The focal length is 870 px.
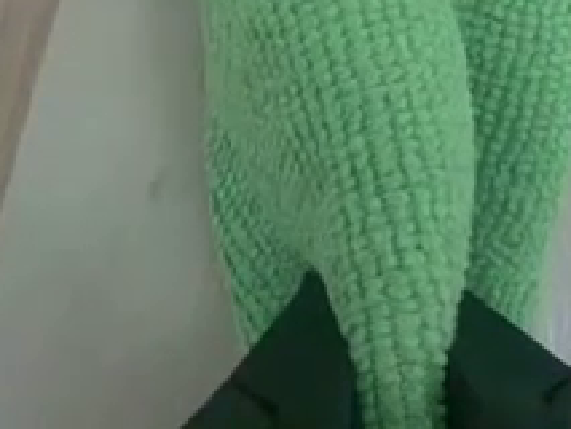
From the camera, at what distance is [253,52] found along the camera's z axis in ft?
0.334

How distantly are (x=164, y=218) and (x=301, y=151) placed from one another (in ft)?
0.084

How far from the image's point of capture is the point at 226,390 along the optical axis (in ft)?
0.240

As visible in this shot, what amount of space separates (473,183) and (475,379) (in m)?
0.028

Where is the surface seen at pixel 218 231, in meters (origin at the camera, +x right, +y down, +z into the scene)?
(-0.009, 0.002, 0.112)

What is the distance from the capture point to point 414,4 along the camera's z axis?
0.098 meters

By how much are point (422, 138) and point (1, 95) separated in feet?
0.185

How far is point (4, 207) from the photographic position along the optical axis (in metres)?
0.112

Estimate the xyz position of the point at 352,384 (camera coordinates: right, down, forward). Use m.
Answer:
(0.006, 0.015, 0.077)

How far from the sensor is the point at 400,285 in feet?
0.292

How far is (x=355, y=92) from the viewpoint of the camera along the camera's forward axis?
0.095 metres

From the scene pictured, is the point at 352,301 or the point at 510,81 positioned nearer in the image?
the point at 352,301

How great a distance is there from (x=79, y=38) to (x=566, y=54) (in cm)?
6.5

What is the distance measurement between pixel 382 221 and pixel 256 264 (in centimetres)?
2.1

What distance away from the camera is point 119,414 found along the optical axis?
0.360 feet

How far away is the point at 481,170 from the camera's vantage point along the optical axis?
4.27 inches

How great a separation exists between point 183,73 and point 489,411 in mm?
64

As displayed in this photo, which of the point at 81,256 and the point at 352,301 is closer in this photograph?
the point at 352,301

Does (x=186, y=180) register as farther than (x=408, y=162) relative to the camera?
Yes

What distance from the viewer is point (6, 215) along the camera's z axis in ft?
0.366

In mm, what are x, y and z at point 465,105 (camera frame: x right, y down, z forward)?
(21, -13, 100)
